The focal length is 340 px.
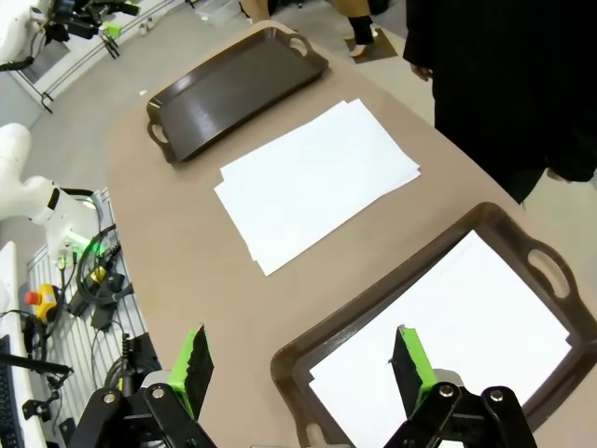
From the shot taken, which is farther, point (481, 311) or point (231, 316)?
point (231, 316)

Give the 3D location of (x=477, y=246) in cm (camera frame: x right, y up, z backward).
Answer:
(24.6, -1.8, -42.7)

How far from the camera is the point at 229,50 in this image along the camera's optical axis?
30.28 inches

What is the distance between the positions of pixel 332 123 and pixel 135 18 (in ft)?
13.255

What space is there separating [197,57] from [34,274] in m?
2.370

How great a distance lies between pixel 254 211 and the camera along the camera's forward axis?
1.820 feet

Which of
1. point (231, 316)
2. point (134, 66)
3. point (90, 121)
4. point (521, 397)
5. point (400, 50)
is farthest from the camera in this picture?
point (134, 66)

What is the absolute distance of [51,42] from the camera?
2769 millimetres

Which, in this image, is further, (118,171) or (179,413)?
(118,171)

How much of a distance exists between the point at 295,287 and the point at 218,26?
3131 millimetres

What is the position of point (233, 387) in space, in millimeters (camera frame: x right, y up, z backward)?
(-95, -218, -438)

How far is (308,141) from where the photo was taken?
1.934ft

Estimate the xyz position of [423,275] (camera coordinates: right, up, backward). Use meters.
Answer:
(0.166, -0.057, -0.431)

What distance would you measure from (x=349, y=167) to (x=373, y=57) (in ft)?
5.778

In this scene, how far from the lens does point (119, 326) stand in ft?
2.256

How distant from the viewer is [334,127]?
1.932ft

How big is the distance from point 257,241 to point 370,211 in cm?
18.1

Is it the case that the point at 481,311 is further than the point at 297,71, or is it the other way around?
the point at 297,71

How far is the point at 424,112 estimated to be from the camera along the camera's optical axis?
1.634 meters

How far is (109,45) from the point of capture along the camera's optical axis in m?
3.133

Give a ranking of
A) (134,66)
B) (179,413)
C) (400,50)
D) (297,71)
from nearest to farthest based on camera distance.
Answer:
(179,413) → (297,71) → (400,50) → (134,66)

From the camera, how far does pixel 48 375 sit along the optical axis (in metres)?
0.666

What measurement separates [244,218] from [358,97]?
0.318 m
